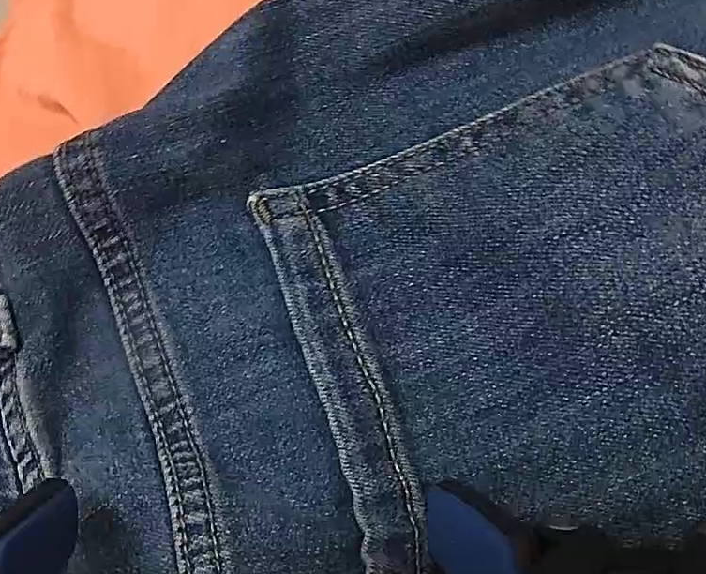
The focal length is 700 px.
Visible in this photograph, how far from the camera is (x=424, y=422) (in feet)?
0.53

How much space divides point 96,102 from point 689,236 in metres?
0.26

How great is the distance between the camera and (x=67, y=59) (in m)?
0.33

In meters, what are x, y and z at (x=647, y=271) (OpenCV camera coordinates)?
(0.067, -0.004, 0.149)

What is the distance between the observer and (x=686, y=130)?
0.507 feet

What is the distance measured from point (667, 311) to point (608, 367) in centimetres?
1.8

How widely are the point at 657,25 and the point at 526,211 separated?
6.6cm

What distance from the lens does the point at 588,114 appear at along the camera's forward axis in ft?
0.55

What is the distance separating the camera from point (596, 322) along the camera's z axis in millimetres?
151

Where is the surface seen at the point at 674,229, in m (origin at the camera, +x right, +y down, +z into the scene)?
(0.075, -0.014, 0.149)

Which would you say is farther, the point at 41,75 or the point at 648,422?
the point at 41,75

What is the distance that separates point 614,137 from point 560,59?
0.03 m

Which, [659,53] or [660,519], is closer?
[660,519]

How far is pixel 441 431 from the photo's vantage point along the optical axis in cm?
15.8

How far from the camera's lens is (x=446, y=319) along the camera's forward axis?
0.556 feet

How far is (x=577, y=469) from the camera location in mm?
140

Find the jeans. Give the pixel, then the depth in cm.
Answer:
(531, 308), 16.0 cm
